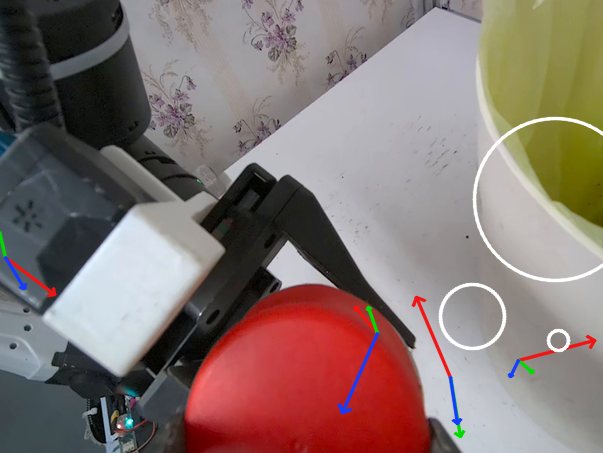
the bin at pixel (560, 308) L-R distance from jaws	10.2 centimetres to the right
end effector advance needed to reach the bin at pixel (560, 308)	5.3 centimetres
